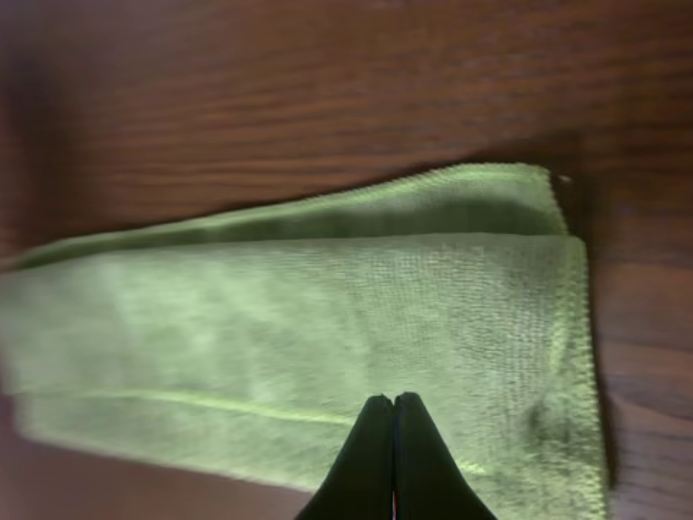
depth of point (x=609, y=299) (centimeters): 13.4
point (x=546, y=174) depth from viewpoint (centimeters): 13.7
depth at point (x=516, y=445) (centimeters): 15.2
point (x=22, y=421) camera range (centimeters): 33.1
